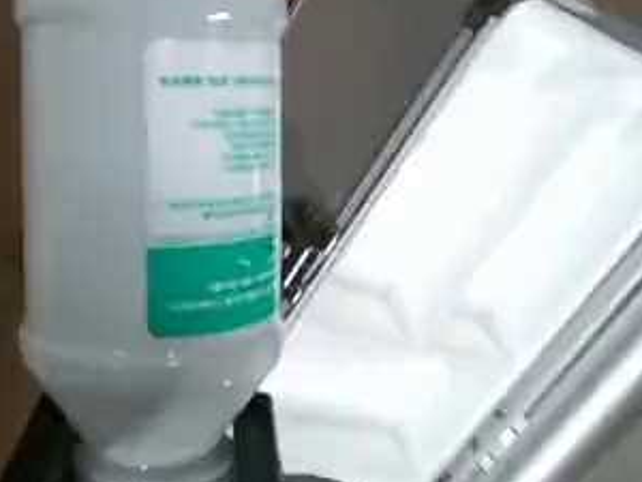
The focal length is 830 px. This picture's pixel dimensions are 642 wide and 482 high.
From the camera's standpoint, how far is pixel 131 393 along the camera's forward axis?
123mm

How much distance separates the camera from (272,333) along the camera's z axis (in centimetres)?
13.6

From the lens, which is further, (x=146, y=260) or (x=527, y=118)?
(x=527, y=118)

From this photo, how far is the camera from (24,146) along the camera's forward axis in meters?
0.127

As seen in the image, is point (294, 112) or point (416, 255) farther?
point (416, 255)

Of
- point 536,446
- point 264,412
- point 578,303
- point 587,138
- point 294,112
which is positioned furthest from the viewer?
point 536,446

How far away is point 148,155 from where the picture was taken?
0.117 metres

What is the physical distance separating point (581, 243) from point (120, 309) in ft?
1.019

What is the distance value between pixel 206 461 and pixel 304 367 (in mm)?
247

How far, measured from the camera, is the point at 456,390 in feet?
1.384

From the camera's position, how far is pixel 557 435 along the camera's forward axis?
1.412 feet

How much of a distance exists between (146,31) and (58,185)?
0.027 meters

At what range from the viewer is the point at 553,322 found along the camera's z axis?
1.316 ft

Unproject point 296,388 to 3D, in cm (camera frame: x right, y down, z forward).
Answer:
(-1.2, 6.6, 38.4)

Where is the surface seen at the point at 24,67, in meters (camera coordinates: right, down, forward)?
(-0.046, -0.027, 0.124)

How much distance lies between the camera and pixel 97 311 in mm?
121

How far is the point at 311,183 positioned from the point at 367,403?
133mm

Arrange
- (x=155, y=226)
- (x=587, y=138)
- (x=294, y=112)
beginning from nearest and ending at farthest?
(x=155, y=226) < (x=294, y=112) < (x=587, y=138)

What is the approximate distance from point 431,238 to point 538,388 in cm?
9.8

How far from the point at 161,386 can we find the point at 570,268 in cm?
30.6

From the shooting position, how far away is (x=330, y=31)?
33.1cm

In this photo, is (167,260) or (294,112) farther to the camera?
(294,112)

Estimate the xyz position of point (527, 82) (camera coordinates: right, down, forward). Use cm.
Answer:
(7.9, -6.2, 33.0)
